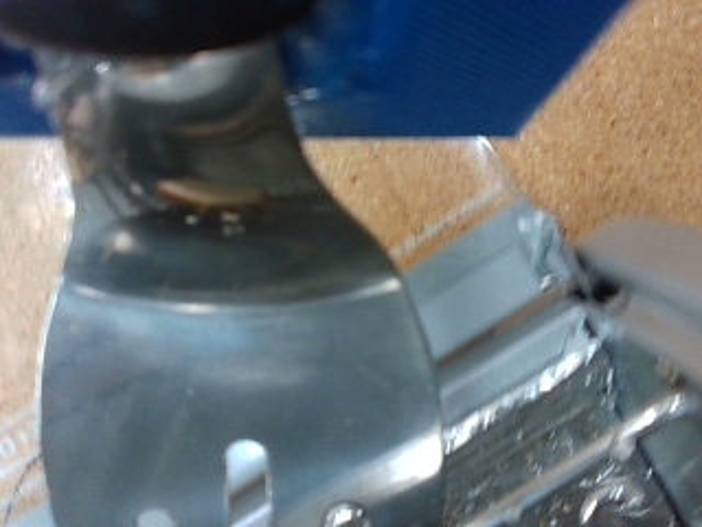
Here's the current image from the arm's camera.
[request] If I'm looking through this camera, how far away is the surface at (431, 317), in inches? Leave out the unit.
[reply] 6.6
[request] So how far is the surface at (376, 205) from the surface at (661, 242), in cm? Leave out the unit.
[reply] 10.8
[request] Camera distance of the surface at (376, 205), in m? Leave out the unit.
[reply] 0.233
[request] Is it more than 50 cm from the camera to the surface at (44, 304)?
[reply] no
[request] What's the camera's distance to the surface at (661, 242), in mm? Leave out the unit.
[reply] 144
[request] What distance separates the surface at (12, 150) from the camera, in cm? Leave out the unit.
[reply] 22.1
